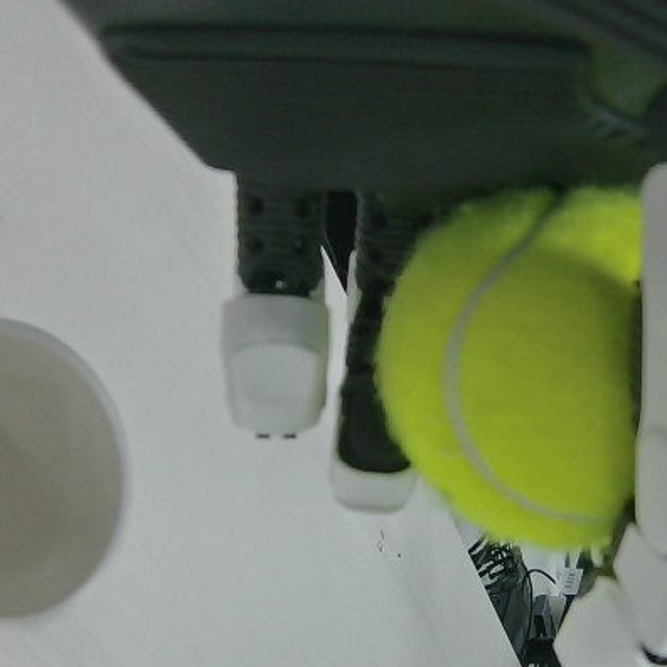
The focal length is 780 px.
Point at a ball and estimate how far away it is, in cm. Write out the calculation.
Position in the image: (507, 357)
Opposite edges: (501, 538), (511, 193)
Apparent span = sqrt((511 - 501)^2 + (538 - 193)^2) = 345 px
True span ≈ 5.2 cm
Depth = focal length * true span / apparent span = 780 * 5.2 / 345 = 11.8 cm
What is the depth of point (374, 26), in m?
0.076
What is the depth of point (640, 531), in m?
0.105
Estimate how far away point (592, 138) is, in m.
0.092
